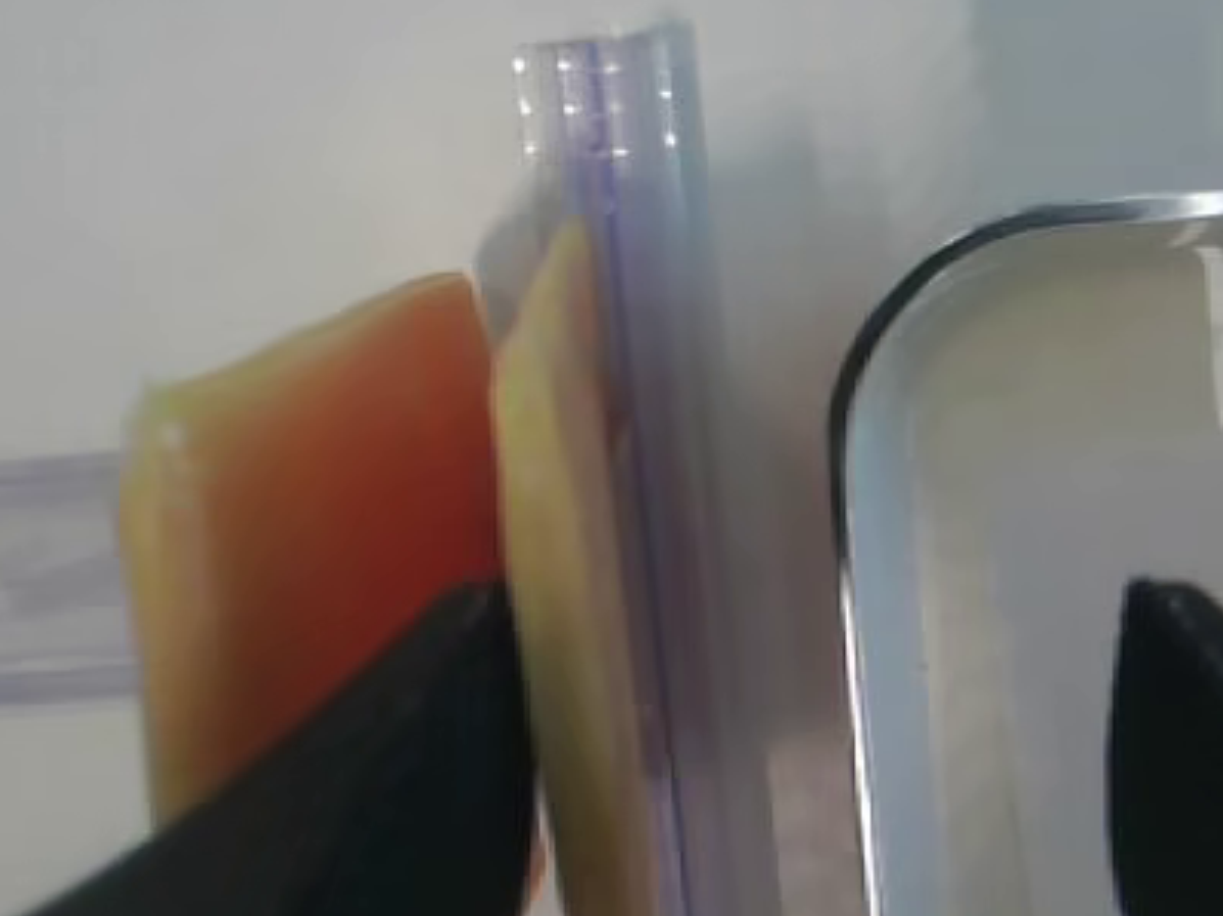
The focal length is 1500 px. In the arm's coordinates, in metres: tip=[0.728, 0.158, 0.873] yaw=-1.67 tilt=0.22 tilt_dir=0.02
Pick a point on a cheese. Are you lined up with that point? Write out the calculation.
Cheese: at (332, 519)
Spot straight below the gripper: (826, 409)
Offset right in the image ~ -0.041 m
Offset up in the image ~ 0.008 m (measured in the arm's xy plane; from this camera angle, the point appears below the landing spot)
Image right, in the arm's axes = (cos(yaw), sin(yaw)) = (cos(-1.67), sin(-1.67)) = (-0.099, -0.995)
Image up, in the arm's axes = (-sin(yaw), cos(yaw)) = (0.995, -0.099)
Move = offset right * image right + offset up * image up = -0.041 * (-0.099, -0.995) + 0.008 * (0.995, -0.099) = (0.012, 0.040) m
New position = tip + move = (0.728, 0.158) + (0.012, 0.040) = (0.740, 0.198) m
Length of the move = sqrt(0.012**2 + 0.040**2) = 0.042 m
Lined up (within 0.02 m)? 0.042 >= 0.02, so no
